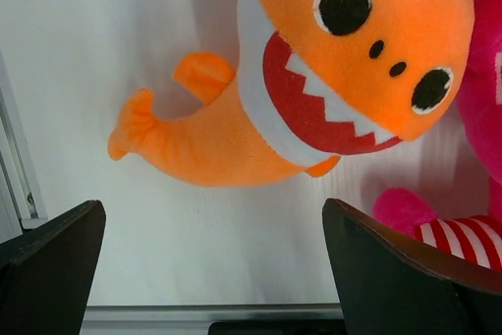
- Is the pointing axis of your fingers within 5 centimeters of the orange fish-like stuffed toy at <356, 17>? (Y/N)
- N
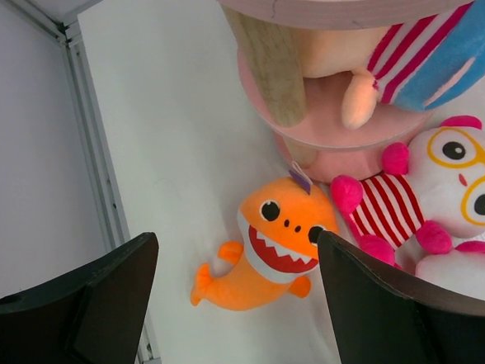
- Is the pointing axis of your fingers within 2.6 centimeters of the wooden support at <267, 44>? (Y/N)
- N
